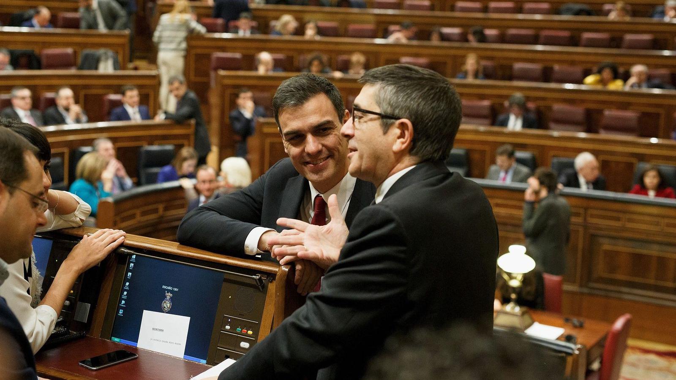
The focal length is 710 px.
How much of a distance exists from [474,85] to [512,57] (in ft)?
3.68

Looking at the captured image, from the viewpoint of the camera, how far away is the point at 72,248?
187 cm

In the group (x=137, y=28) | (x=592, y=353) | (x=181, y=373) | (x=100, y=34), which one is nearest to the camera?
(x=181, y=373)

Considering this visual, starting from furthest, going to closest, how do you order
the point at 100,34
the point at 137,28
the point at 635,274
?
1. the point at 137,28
2. the point at 100,34
3. the point at 635,274

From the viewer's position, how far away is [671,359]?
5426 millimetres

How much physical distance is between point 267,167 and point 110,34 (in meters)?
3.03

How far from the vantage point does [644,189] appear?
6.25m

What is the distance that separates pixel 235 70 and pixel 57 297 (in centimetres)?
734

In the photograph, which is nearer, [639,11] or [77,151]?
[77,151]

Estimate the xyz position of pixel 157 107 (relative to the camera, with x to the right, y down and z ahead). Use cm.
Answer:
(-210, -96, 826)

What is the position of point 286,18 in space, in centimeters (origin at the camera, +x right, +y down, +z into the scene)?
(-67, -221, 912)

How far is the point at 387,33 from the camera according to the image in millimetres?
9555

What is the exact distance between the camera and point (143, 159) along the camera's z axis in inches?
266

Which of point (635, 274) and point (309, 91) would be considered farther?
point (635, 274)

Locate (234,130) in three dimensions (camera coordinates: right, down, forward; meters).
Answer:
(-1.12, -0.65, 7.66)

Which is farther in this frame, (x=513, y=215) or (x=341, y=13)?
(x=341, y=13)

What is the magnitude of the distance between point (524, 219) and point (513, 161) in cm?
89

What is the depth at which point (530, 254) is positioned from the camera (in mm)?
5230

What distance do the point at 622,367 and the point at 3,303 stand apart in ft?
16.7

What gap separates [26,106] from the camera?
20.6 ft

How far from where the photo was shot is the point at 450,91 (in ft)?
4.41

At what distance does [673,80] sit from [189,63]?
5.77 metres

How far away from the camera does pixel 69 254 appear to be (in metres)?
1.76
